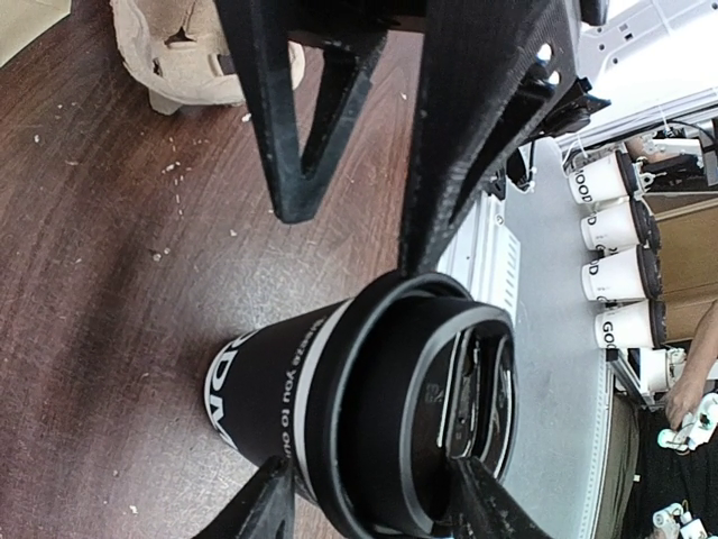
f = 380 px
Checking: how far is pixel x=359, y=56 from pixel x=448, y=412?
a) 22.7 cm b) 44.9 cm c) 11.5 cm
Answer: c)
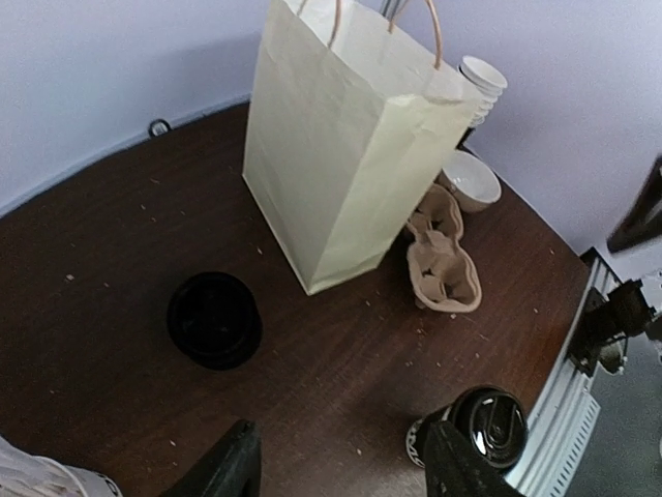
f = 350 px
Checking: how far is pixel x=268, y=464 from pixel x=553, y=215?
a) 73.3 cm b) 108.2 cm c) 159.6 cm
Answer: a)
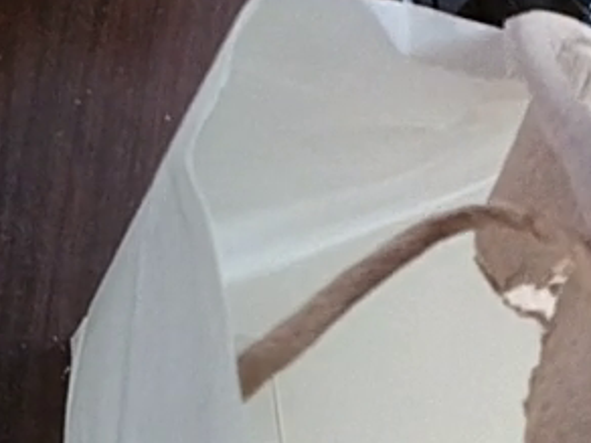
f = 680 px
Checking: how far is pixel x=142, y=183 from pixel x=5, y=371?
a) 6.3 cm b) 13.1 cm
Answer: b)
